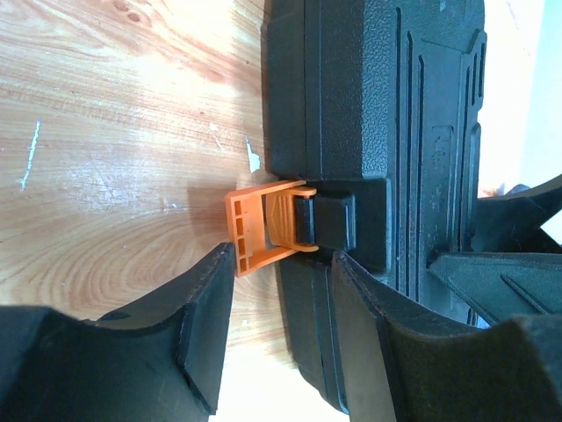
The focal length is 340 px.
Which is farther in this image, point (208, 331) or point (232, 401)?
point (232, 401)

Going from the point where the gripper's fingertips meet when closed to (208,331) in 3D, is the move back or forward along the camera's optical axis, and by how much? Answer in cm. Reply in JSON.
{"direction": "back", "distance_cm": 5.2}

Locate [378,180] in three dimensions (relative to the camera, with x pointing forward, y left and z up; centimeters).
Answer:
(14.4, -3.9, 1.4)

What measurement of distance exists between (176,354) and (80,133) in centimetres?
8.9

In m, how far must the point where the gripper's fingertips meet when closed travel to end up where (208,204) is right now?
0.04

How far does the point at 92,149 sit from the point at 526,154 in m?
0.75

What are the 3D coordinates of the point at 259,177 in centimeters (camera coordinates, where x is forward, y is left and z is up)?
(18.0, 1.4, 1.9)

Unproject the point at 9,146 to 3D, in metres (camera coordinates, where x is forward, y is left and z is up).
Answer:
(0.105, 0.086, 0.021)

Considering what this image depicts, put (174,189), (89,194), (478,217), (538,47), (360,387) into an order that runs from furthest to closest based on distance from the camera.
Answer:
1. (538,47)
2. (478,217)
3. (174,189)
4. (89,194)
5. (360,387)

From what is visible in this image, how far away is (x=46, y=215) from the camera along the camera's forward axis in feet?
0.38

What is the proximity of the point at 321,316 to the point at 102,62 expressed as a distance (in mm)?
146

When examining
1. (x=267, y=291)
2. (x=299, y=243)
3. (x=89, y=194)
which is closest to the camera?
(x=89, y=194)

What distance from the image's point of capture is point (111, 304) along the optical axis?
13.3 centimetres

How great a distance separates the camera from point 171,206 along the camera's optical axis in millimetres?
146

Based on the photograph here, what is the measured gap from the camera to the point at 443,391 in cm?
5.1

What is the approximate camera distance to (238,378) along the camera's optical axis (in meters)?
0.18

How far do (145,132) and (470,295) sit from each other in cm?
18.2

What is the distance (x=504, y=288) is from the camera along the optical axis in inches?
7.08

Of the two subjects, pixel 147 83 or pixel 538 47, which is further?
pixel 538 47

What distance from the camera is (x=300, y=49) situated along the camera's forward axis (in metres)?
0.15

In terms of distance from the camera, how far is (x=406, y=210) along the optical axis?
16.6 cm

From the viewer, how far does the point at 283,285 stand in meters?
0.19

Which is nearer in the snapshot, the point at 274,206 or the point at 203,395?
the point at 203,395

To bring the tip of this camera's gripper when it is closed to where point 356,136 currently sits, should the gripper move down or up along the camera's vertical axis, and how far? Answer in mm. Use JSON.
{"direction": "up", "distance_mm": 50}

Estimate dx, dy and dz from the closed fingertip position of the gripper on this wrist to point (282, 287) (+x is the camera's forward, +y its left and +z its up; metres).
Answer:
(0.044, 0.002, -0.023)

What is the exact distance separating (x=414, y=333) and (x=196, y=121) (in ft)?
0.41

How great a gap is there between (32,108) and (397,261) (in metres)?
0.15
